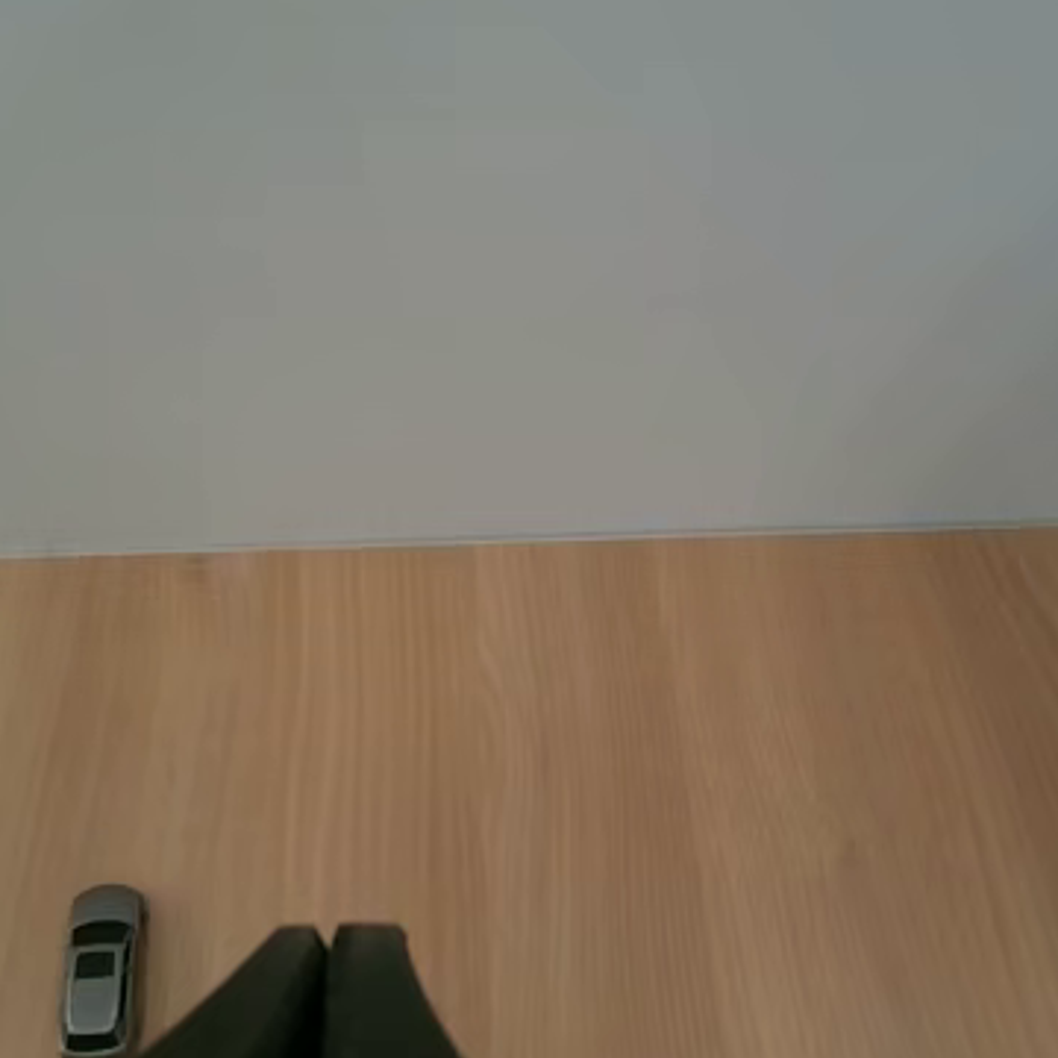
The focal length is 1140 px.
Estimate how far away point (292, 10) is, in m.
0.34
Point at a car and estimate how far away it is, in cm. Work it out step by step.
Position in the image: (107, 941)
Edge pixels: (67, 973), (137, 978)
Size in pixels = sqrt((137 - 67)^2 + (978 - 973)^2) = 70 px
Real size ≈ 2.4 cm
Distance = focal length * real size / size in pixels = 1140 * 2.4 / 70 = 39.1 cm
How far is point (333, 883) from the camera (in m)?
0.44
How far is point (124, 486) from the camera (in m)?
0.50
